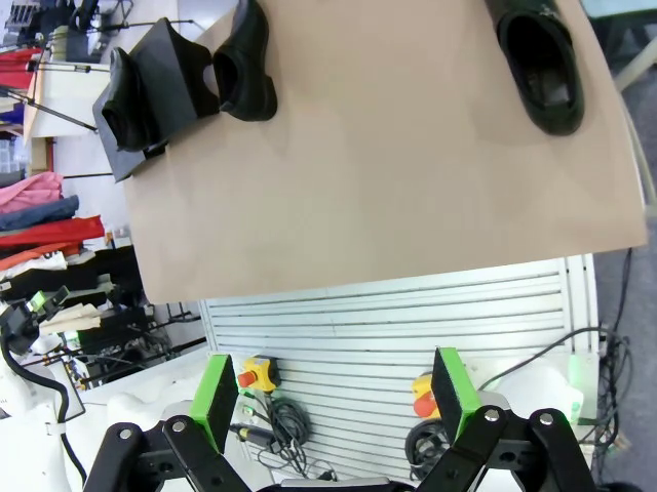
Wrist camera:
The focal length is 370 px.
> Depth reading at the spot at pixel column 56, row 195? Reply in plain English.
Looking through the camera, the spot at pixel column 56, row 195 is about 1787 mm away.
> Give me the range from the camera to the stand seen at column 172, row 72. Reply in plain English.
From the viewpoint of this photo, the stand seen at column 172, row 72 is 650 mm away.
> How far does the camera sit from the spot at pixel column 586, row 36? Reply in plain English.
The spot at pixel column 586, row 36 lies at roughly 314 mm from the camera.
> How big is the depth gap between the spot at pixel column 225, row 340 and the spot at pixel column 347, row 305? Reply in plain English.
In this image, the spot at pixel column 225, row 340 is behind the spot at pixel column 347, row 305 by roughly 293 mm.
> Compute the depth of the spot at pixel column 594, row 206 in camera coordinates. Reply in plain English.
The distance between the lens and the spot at pixel column 594, row 206 is 356 mm.
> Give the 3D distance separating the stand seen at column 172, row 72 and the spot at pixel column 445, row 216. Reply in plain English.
Going straight from the stand seen at column 172, row 72 to the spot at pixel column 445, row 216 covers 590 mm.
